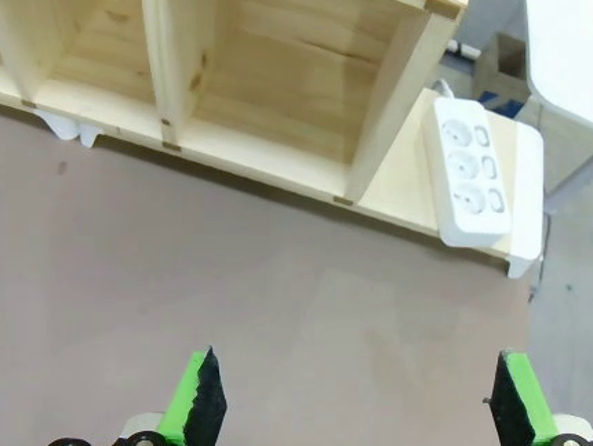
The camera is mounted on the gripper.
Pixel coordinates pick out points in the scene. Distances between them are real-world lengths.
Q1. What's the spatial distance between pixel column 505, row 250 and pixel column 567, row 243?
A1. 140.7 centimeters.

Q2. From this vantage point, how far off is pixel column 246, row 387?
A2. 48.9 centimeters.

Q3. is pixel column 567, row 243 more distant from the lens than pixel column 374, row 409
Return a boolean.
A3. True

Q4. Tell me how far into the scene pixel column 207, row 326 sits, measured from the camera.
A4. 50.8 centimeters.

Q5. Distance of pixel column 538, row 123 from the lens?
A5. 192.3 centimeters.

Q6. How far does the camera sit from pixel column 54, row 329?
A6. 48.2 centimeters.

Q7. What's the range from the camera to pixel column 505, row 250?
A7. 53.2 centimeters.

